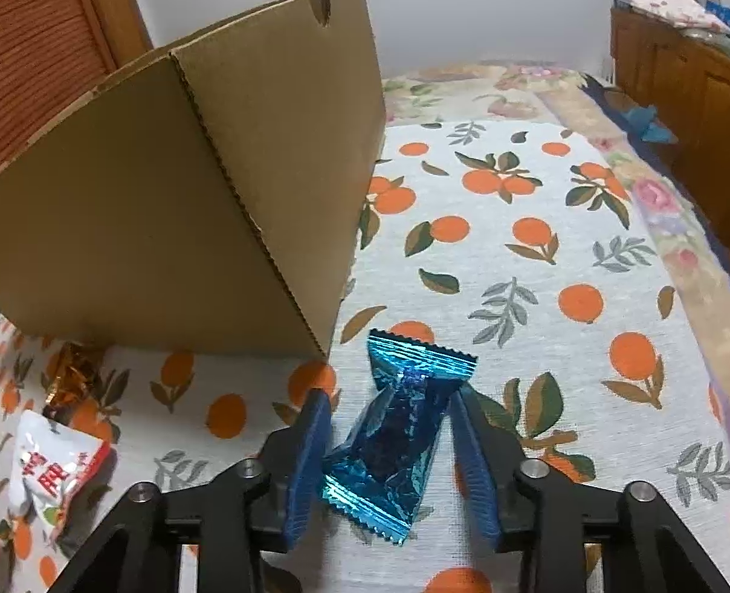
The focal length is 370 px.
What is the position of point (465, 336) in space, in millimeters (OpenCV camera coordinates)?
(40, 16, 144)

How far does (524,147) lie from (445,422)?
0.20m

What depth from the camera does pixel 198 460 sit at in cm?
13.2

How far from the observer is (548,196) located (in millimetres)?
187

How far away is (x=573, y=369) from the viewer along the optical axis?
12.2 centimetres

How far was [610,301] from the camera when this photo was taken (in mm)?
135

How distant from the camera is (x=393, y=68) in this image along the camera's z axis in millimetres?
1723

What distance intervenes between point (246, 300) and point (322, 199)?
0.168 ft

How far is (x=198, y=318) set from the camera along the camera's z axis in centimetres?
13.8

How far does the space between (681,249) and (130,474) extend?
28.77 inches

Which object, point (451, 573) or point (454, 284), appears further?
point (454, 284)

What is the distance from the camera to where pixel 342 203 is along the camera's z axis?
0.17 meters

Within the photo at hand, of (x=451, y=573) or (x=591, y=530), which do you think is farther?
(x=451, y=573)

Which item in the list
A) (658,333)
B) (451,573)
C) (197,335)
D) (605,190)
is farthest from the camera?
(605,190)

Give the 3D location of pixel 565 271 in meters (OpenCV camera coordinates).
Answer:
(0.091, -0.012, 0.152)

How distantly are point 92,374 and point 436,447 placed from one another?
0.19 metres

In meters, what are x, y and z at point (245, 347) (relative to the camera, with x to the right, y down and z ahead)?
(-0.051, 0.022, 0.153)

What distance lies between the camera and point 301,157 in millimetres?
124

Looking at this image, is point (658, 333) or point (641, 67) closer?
point (658, 333)

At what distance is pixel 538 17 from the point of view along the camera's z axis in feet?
4.46

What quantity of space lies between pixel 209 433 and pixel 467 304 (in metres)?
0.12

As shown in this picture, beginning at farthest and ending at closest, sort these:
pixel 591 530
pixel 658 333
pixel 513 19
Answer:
pixel 513 19
pixel 658 333
pixel 591 530

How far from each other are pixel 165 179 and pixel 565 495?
120mm
